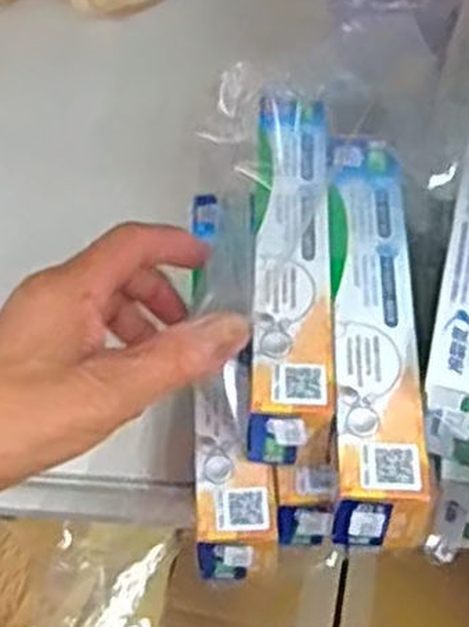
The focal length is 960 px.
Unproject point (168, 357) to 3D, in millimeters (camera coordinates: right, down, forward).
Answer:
(-25, 16, 359)

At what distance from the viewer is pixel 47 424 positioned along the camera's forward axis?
34.2 cm

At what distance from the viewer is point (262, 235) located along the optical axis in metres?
0.430

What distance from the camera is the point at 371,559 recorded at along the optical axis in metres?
0.766

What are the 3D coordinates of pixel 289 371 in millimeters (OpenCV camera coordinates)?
(22, 23, 391)

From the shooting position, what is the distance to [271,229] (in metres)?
0.432

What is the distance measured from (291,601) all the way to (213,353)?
1.399 feet

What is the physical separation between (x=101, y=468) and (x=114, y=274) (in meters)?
0.125

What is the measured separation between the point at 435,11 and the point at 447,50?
21mm

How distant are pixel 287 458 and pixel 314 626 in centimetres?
36.8

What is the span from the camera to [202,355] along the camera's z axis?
1.195ft

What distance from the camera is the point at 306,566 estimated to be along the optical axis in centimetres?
74.4

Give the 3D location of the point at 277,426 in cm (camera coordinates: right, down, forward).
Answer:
(1.7, 4.5, 39.2)

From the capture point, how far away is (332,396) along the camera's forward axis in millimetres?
385

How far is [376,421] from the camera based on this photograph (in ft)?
1.236

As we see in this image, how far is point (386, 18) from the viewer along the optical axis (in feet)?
1.539
